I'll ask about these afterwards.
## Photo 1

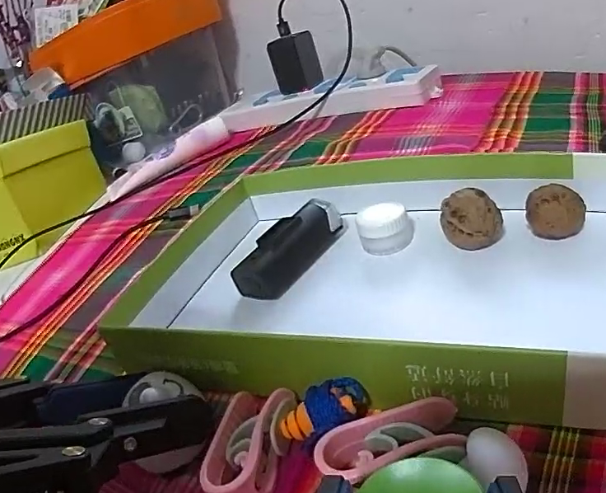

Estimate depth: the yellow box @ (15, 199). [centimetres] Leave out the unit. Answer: 47.2
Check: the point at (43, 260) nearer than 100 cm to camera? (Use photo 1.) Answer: yes
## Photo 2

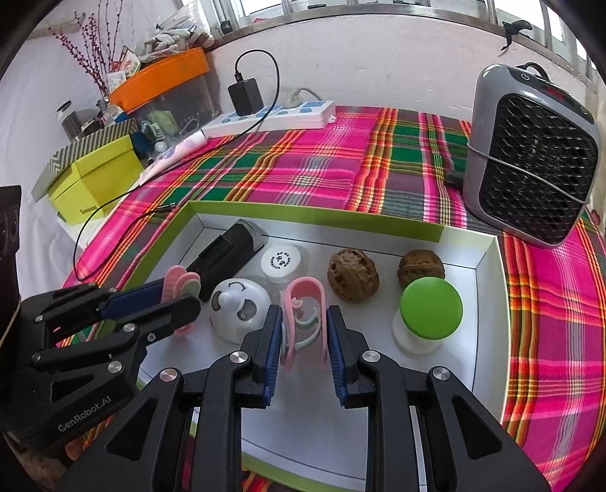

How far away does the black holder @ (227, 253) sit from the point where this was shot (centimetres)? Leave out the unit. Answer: 15.8
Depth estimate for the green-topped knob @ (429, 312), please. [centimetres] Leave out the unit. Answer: 9.5
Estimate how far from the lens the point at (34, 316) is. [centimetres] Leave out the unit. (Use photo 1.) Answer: 37.3
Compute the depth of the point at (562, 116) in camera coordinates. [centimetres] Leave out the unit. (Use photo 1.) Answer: 37.3
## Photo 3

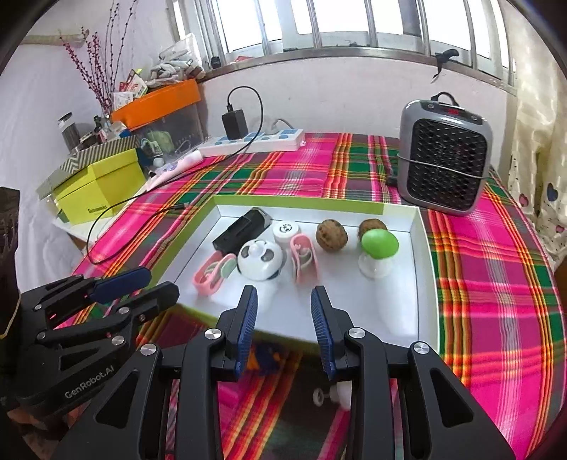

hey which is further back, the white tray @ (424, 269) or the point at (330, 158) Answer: point at (330, 158)
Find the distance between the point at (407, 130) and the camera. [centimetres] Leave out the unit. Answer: 19.0
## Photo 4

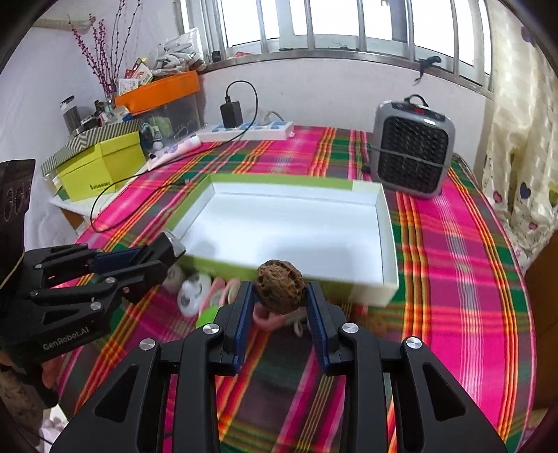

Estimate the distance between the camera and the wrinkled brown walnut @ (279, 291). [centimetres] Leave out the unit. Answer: 10.9
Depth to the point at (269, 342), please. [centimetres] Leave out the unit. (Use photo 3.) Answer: 13.7
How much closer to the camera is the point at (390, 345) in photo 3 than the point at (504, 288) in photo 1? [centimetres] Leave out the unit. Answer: 13.6
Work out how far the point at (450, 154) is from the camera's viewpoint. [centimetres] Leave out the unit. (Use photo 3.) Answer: 17.0
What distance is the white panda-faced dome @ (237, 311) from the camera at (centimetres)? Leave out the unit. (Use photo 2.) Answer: 12.9
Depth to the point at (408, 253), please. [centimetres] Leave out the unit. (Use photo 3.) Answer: 19.1
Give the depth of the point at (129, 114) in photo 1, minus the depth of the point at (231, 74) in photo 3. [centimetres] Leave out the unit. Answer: 17.4
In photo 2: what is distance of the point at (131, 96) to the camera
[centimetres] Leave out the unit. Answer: 33.0
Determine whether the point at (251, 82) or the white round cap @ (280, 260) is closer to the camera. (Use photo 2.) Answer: white round cap @ (280, 260)
